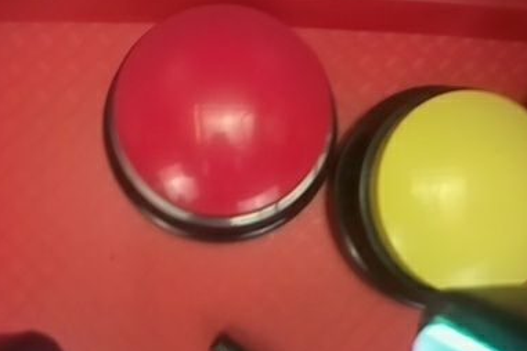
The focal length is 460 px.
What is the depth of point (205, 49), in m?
0.14
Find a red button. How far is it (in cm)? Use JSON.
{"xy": [222, 111], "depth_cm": 14.2}
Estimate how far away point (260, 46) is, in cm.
14.7
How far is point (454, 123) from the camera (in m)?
0.15
